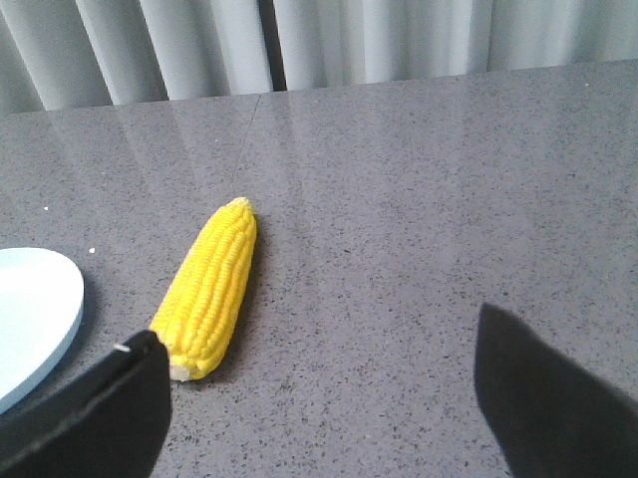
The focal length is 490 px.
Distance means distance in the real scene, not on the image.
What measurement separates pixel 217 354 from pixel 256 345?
0.121 feet

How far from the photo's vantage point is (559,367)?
3.48 inches

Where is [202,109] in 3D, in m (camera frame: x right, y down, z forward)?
(-0.157, -0.164, 0.683)

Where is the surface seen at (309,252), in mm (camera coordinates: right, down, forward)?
(-5, 21, 413)

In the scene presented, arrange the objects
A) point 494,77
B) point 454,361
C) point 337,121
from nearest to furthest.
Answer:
point 454,361 → point 337,121 → point 494,77

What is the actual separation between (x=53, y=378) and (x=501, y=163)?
16.75 inches

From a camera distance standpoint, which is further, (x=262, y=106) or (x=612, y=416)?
(x=262, y=106)

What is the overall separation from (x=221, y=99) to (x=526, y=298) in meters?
0.513

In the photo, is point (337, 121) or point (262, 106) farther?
point (262, 106)

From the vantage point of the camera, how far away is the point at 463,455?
0.869ft

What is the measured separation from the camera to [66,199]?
52.7 centimetres

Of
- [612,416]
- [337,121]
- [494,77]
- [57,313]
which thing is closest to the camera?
[612,416]

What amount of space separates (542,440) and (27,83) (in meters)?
0.837

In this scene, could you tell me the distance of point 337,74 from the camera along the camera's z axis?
70.7 centimetres

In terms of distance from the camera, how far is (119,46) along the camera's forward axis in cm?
69.1

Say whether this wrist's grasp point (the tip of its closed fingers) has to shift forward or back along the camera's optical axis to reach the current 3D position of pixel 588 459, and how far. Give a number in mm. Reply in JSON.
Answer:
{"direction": "back", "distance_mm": 43}

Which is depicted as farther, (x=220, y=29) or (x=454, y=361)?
(x=220, y=29)

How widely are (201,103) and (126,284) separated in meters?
0.372

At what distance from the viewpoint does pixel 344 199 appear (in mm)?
469

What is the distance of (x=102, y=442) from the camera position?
8.4 cm

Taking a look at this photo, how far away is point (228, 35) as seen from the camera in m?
0.674

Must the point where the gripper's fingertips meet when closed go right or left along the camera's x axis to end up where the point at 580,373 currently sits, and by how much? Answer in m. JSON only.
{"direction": "right", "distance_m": 0.043}

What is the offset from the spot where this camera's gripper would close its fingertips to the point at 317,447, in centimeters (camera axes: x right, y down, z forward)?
(-0.2, 9.2, 16.1)

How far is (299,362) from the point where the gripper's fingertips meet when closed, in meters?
0.216

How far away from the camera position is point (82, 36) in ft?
2.299

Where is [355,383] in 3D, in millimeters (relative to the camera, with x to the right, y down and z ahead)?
(25, 97, 307)

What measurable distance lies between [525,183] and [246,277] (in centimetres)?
27.3
